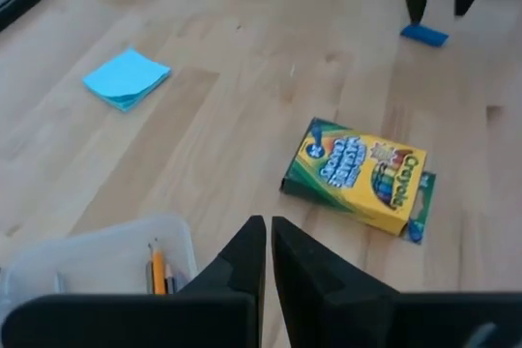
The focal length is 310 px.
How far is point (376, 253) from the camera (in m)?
0.241
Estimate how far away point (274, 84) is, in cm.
35.1
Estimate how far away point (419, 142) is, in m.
0.294
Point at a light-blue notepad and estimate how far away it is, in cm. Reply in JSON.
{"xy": [128, 78], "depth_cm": 36.3}
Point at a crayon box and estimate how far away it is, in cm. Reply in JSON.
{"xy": [360, 176], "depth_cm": 24.9}
